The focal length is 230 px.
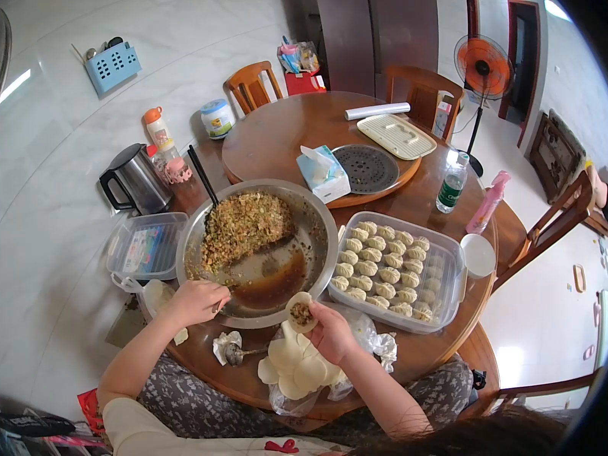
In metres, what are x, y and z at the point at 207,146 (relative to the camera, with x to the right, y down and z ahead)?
(-0.494, -0.424, 1.086)

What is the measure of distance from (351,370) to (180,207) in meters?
0.865

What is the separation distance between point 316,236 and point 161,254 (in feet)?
1.427

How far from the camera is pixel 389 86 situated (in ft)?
3.452

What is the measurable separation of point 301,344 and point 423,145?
71.8cm

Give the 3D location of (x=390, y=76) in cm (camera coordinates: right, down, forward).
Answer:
(49.6, -80.4, 100.6)

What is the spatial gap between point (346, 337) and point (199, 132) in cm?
110.1

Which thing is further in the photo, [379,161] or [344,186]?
[379,161]

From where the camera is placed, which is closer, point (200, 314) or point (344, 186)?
point (200, 314)

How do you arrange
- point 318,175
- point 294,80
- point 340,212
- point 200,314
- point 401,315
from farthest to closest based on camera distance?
point 294,80
point 340,212
point 318,175
point 401,315
point 200,314

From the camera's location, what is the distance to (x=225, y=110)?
87.4cm

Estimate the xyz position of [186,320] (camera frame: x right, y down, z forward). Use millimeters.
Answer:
(-181, 148, 314)

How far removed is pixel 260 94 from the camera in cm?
130.8

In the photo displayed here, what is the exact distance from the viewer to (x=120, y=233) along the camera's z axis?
23.64 inches

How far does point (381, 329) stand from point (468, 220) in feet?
1.507

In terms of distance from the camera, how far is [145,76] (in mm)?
609

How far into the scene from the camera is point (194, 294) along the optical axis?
0.325 meters

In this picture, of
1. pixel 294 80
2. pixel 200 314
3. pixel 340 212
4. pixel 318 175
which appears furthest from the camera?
pixel 294 80

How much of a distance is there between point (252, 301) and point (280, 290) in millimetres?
69

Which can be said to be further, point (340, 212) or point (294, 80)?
point (294, 80)

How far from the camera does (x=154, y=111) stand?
0.682 meters

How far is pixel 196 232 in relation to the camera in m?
0.528

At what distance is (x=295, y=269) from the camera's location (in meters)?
0.540
